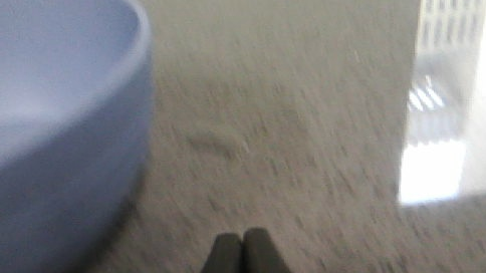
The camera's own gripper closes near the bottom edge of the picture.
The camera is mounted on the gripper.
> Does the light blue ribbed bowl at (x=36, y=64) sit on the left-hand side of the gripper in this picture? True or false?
true
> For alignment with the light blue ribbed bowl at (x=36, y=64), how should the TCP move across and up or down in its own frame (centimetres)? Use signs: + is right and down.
(-9.3, -2.2)
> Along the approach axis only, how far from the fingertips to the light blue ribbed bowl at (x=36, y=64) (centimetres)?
12.4
